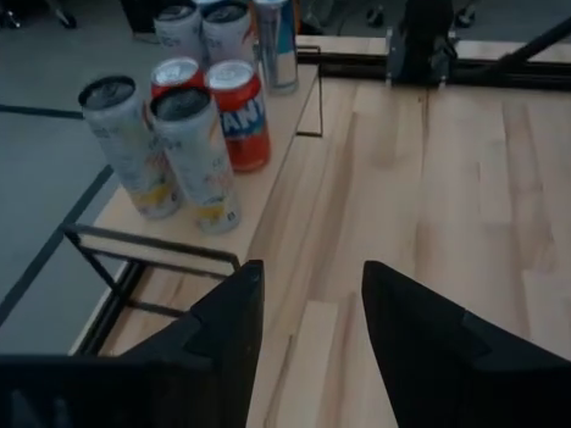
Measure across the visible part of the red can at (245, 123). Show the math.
Physical size ≈ 12.7 cm
Endpoints: (226, 61), (260, 167)
Size in pixels = √((260 - 226)² + (167 - 61)²) = 111 px
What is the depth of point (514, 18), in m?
2.742
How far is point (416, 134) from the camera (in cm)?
72.7
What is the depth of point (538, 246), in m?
0.553
